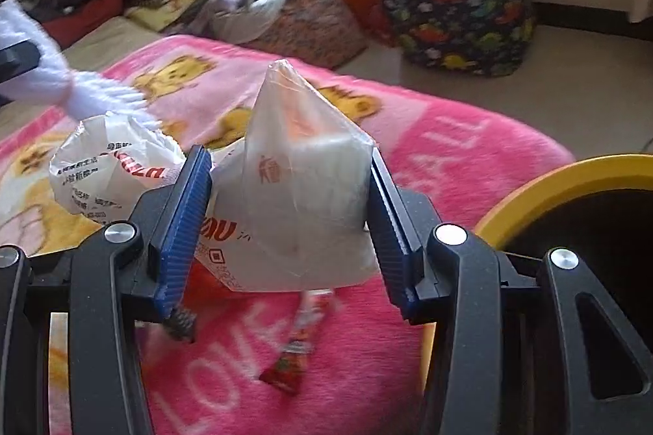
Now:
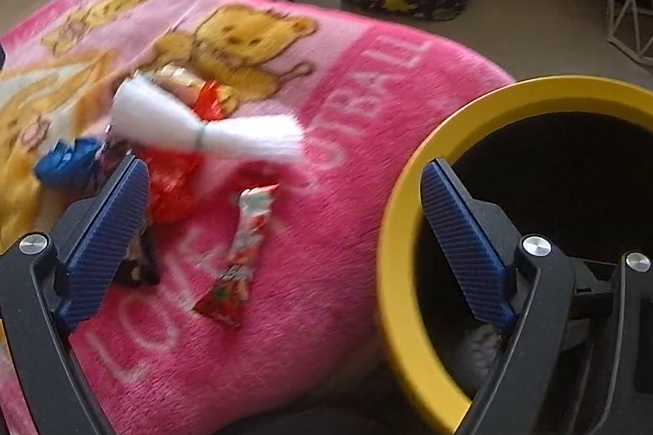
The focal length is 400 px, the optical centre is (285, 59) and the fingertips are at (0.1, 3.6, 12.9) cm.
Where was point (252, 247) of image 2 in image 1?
[313, 324]
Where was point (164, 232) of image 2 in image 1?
[232, 306]
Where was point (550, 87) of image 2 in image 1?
[598, 168]
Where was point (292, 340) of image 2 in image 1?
[343, 405]
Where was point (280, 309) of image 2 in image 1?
[334, 377]
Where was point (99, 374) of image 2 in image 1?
[162, 426]
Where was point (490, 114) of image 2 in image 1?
[542, 197]
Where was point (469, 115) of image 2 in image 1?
[523, 198]
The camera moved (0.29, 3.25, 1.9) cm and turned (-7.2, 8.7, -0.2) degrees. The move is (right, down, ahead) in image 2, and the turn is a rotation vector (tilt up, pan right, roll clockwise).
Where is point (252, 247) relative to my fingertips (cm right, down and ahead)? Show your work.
In image 1: (313, 324)
Lens distortion: too large to triangulate
Depth by eye ~ 22.9 cm
Right of the camera ~ -2.0 cm
Down from the camera ~ 11.8 cm
Offset = (right, down, depth) - fingertips = (-2.0, 11.8, 22.9) - (0.1, 3.6, 12.9) = (-2.1, 8.2, 10.0) cm
Between the fingers? no
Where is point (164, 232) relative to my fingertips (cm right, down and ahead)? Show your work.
In image 1: (232, 306)
Lens distortion: too large to triangulate
Depth by eye ~ 26.0 cm
Right of the camera ~ -8.7 cm
Down from the camera ~ 12.5 cm
Offset = (right, down, depth) - fingertips = (-8.7, 12.5, 26.0) - (0.1, 3.6, 12.9) = (-8.8, 8.9, 13.1) cm
Between the fingers? no
